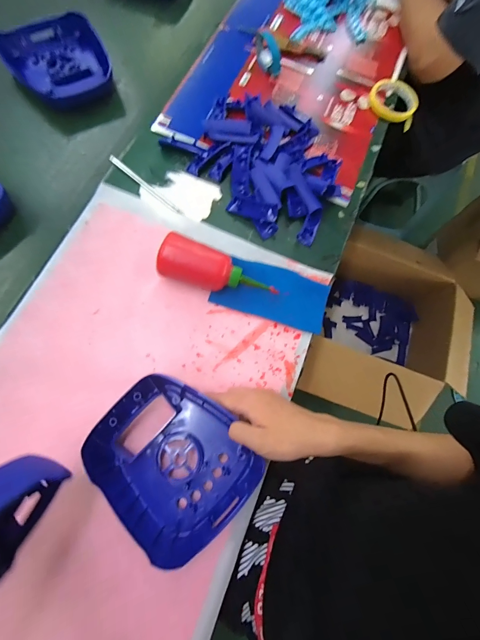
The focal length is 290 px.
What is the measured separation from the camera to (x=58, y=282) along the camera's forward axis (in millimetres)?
425

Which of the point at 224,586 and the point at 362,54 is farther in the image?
the point at 362,54

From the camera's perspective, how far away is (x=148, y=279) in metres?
0.441

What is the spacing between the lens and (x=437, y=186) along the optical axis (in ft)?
4.254

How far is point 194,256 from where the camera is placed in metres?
0.392

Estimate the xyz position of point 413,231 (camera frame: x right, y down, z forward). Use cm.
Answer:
(83.1, -42.6, 140.4)

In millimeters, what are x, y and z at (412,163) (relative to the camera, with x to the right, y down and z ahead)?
(538, -489, 915)

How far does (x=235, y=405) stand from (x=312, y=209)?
1.114 ft

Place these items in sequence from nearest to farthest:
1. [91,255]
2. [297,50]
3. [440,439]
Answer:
1. [440,439]
2. [91,255]
3. [297,50]

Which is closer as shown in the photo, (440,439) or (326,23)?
(440,439)

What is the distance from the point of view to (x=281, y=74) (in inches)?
23.16

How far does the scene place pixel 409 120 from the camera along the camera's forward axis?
60.6cm

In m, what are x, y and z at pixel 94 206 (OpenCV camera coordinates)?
(-0.232, -0.181, 0.467)

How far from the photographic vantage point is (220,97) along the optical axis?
54.3 centimetres

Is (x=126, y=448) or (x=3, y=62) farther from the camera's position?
(x=3, y=62)

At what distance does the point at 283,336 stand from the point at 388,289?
0.942 metres

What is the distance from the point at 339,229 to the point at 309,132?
0.204m

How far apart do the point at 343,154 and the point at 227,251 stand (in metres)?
0.302

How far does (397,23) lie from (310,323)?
2.516 feet

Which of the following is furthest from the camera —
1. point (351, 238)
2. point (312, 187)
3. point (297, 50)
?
point (351, 238)

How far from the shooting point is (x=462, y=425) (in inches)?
11.63

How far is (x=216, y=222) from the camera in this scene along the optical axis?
481 millimetres

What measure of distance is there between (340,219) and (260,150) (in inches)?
7.36
